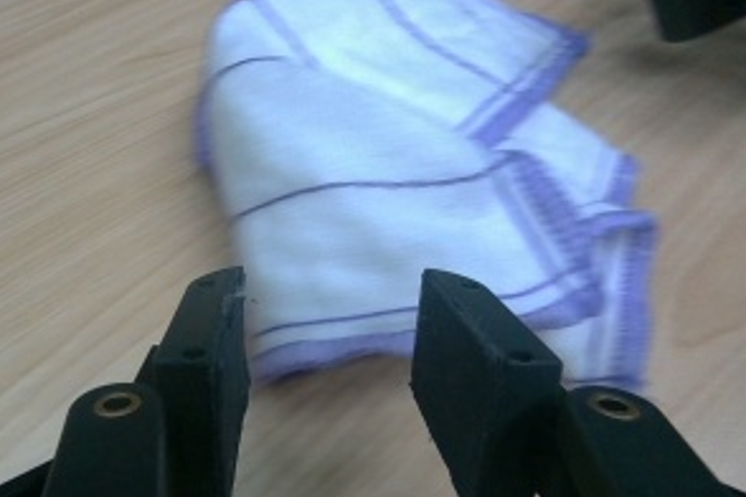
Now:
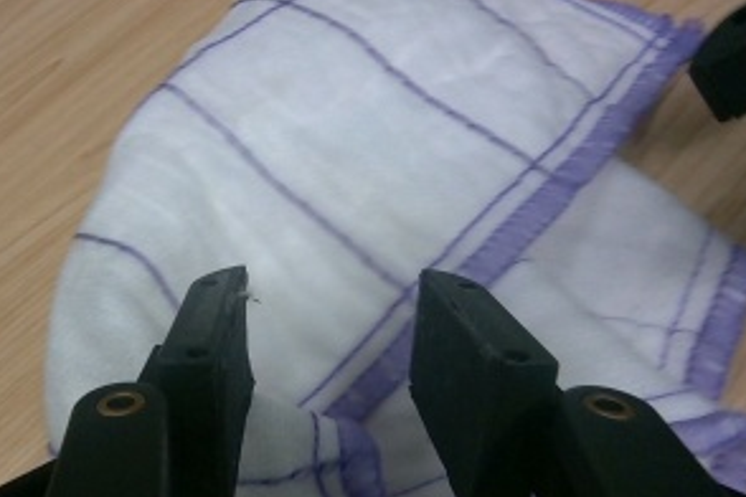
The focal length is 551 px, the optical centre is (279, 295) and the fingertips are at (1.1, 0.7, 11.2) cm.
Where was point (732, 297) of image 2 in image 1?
[626, 180]
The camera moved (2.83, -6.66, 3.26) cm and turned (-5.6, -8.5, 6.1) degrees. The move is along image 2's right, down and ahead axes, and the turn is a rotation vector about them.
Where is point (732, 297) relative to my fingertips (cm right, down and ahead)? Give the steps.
Match in image 1: (626, 180)
Lens distortion: small
With the camera's turn undone = (626, 180) rotated by (5.6, 8.5, -6.1) degrees = (746, 58)
Parallax in y = 58 - 297 = -239 px
Pixels from centre = 58 - 295 = -237 px
Depth = (focal length × move down - pixels from centre × move ahead) / parallax = (551 × (-6.66) - (-237) × 3.26) / (-239) = (-3669.66 - (-772.62)) / (-239) = -2897.04 / (-239) = 12.1 cm
Right of the camera ≈ 10.1 cm
Down from the camera ≈ 0.0 cm
From the fingertips = (right, down, depth) - fingertips = (10.1, 0.0, 12.1) - (1.1, 0.7, 11.2) = (9.0, -0.7, 0.9) cm
Would the fingertips close on that exact spot? no
